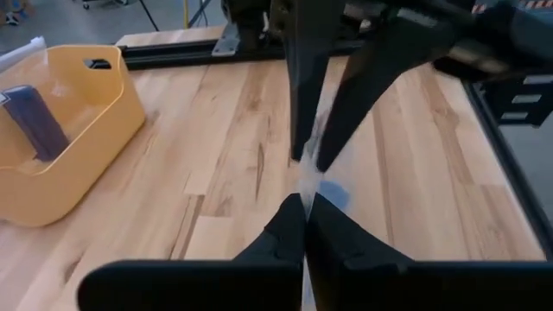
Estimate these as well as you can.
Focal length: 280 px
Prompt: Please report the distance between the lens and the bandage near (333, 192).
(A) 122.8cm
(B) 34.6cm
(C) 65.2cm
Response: (B)

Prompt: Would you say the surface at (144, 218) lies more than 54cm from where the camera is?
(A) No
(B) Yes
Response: (A)

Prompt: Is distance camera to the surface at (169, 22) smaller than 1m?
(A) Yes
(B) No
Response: (B)

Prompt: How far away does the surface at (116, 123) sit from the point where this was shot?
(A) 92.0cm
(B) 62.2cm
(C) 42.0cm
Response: (C)

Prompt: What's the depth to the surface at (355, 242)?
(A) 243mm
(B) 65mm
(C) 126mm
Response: (B)

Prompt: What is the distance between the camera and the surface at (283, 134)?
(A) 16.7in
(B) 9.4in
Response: (A)

